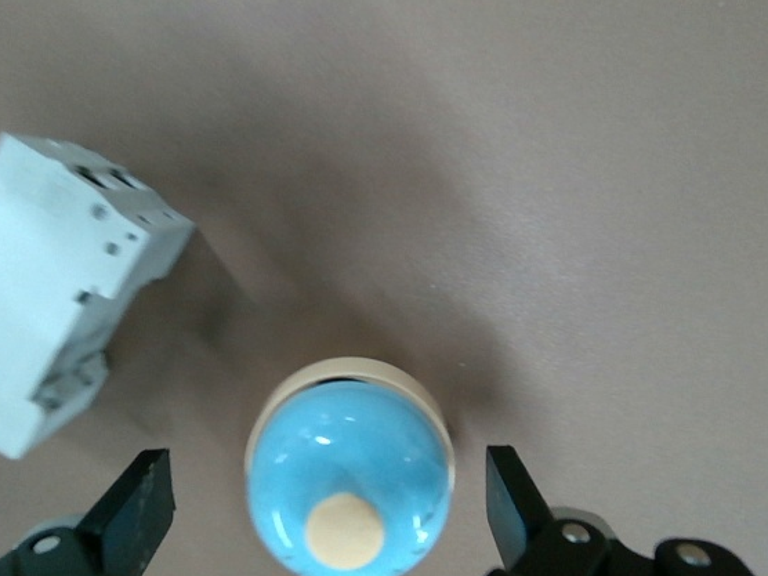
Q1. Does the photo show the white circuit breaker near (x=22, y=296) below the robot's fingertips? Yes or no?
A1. No.

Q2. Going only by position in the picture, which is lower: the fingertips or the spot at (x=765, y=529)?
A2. In the picture, the spot at (x=765, y=529) appears lower than the fingertips.

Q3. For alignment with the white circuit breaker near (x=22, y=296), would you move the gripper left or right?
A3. I'm going with left.

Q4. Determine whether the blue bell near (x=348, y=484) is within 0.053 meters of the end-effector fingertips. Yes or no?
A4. yes

